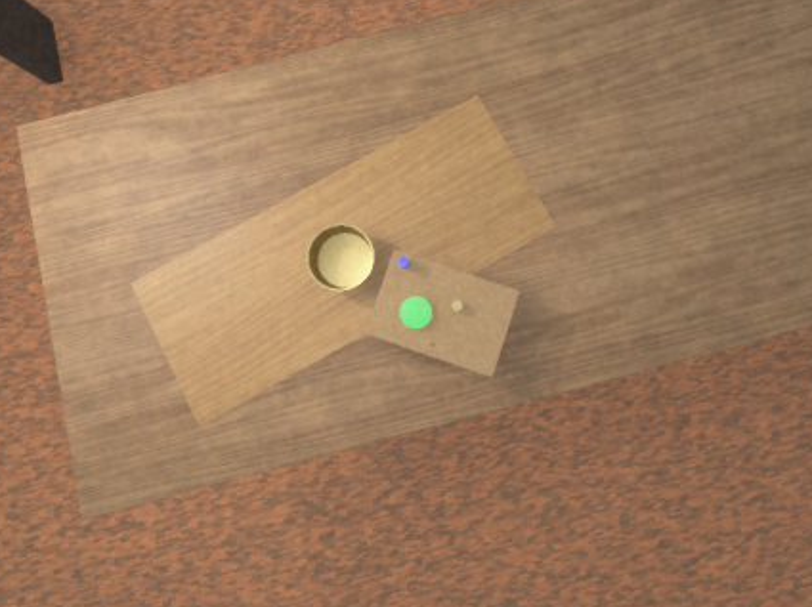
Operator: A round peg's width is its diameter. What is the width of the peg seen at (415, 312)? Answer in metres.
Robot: approximately 0.048 m
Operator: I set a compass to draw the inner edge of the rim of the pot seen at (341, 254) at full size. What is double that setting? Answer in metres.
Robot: approximately 0.100 m
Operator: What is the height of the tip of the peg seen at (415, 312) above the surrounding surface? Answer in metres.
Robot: approximately 0.008 m
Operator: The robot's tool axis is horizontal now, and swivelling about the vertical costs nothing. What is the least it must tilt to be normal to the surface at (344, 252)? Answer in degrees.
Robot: approximately 90 deg
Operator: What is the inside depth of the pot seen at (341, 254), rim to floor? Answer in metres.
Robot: approximately 0.042 m
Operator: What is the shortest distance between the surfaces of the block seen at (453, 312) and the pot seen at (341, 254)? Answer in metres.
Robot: approximately 0.026 m
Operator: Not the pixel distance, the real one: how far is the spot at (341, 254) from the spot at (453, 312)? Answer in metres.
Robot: approximately 0.215 m
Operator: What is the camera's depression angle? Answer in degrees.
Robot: approximately 85 deg
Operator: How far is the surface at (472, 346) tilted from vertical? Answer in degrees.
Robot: approximately 90 deg
